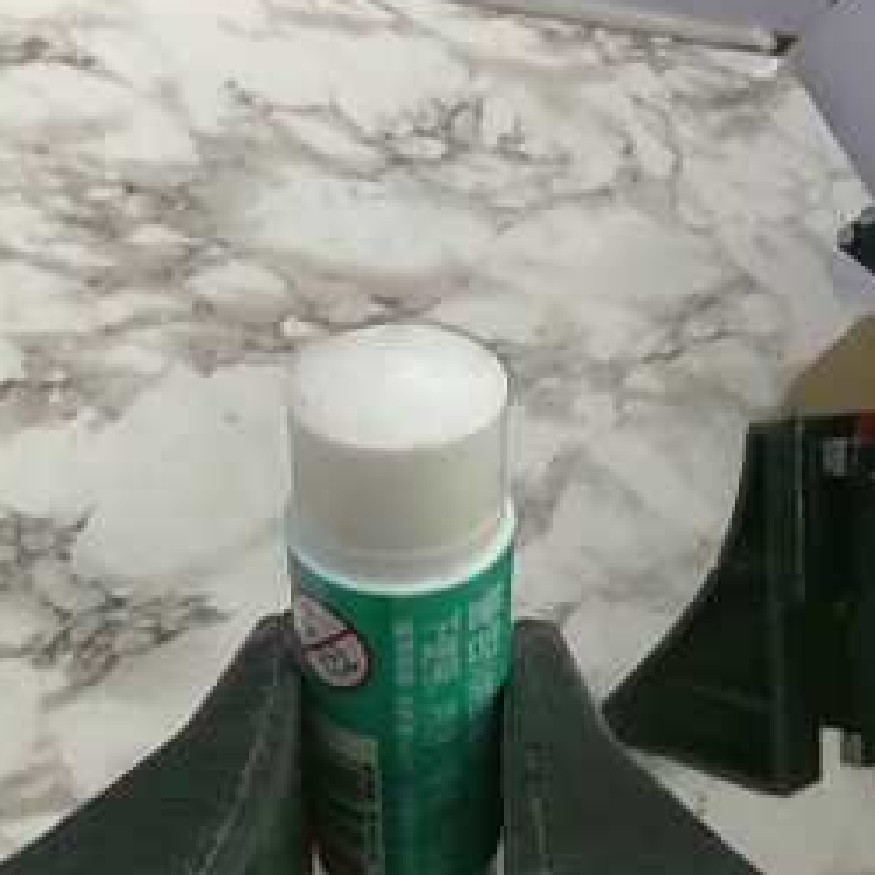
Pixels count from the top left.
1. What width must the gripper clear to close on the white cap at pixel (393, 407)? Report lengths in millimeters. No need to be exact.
The physical width of the white cap at pixel (393, 407) comes out to 17 mm.
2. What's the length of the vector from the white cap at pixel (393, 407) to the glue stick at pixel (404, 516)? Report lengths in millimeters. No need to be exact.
As the crow flies, the white cap at pixel (393, 407) to the glue stick at pixel (404, 516) is 8 mm.
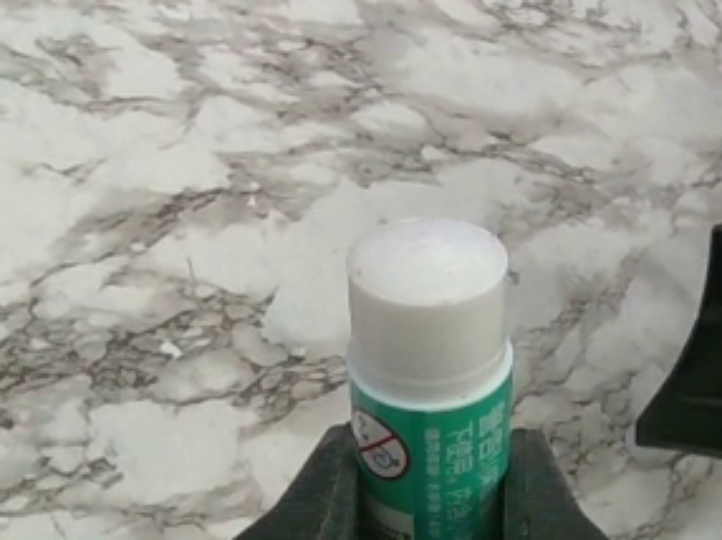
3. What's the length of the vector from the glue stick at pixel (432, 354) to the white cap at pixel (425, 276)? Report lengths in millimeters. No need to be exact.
As the crow flies, the glue stick at pixel (432, 354) to the white cap at pixel (425, 276) is 8 mm.
